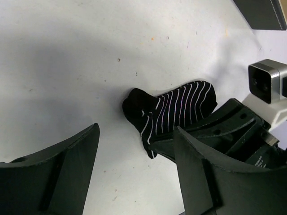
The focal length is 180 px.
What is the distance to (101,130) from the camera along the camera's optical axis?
0.18 meters

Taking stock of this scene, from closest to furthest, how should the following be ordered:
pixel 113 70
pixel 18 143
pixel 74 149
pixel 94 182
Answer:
1. pixel 74 149
2. pixel 18 143
3. pixel 113 70
4. pixel 94 182

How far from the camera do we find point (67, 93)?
144 mm

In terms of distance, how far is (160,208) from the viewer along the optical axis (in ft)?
1.08

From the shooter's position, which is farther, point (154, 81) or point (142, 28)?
point (154, 81)

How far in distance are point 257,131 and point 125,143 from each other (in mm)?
150

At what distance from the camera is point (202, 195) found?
2.89 inches

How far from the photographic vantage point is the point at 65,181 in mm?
84

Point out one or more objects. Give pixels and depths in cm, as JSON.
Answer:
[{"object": "white table", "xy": [68, 53], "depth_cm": 13.3}]

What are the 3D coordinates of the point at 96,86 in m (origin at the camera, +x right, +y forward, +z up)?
(-0.042, 0.158, 0.020)

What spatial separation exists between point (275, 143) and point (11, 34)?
0.815 feet

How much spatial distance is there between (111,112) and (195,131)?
10.4 cm

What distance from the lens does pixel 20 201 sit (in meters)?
0.06

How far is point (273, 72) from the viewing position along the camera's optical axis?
0.609 feet

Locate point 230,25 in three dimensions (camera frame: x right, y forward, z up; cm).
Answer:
(12.8, 25.4, 12.2)

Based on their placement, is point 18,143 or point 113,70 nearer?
point 18,143

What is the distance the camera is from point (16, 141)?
132 millimetres

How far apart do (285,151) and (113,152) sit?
0.746 ft
